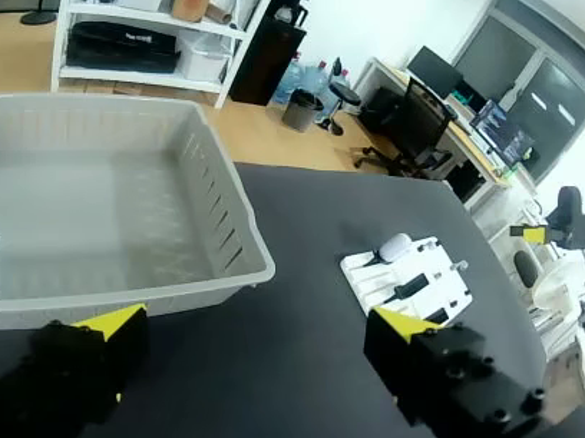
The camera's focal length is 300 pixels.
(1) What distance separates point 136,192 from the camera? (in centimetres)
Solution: 31.4
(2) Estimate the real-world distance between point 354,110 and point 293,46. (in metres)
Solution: 1.400
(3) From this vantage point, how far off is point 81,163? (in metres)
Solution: 0.291
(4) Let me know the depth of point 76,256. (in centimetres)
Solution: 23.0
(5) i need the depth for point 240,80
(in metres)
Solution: 2.048
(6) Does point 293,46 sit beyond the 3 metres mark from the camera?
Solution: Nope
